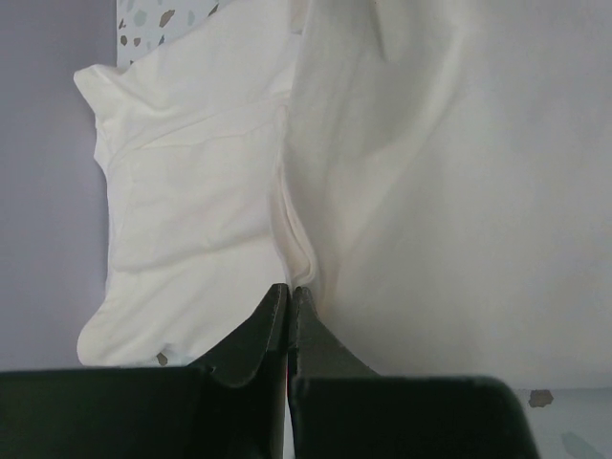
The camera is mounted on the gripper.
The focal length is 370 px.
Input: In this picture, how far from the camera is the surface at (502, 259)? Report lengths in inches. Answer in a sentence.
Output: In camera coordinates, the surface at (502, 259) has a depth of 6.6 in.
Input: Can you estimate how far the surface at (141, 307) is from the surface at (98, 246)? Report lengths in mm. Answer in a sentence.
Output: Between the surface at (98, 246) and the surface at (141, 307), the distance is 85 mm.
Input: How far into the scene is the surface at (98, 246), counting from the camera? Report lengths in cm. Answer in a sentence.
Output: The camera is separated from the surface at (98, 246) by 34.4 cm.
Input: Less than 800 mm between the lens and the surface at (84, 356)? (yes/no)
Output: Yes.
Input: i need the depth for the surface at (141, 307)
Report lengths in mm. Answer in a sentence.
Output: The z-distance from the camera to the surface at (141, 307) is 307 mm.
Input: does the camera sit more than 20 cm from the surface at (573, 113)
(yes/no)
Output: No.
